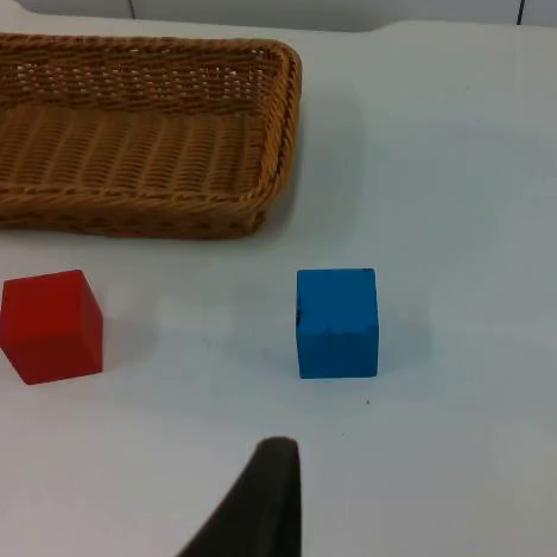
Is the gripper opening of 90 millimeters wide enough to fit around the blue cube at <336, 307>?
Answer: Yes
Tell me: right or left, which way does the red cube at <51, 318> have to move to be centred across the width of the photo?
Answer: right
Someone wants to drag the basket at <86, 134> to the blue cube at <336, 307>. Do they drag it right or left in the picture?
Answer: right
In screen terms, is the basket at <86, 134> up or down from the blue cube at <336, 307>?
Answer: up
Tell me whether the red cube at <51, 318> needs to go down or up in the image to reach the basket at <86, 134>.
Answer: up
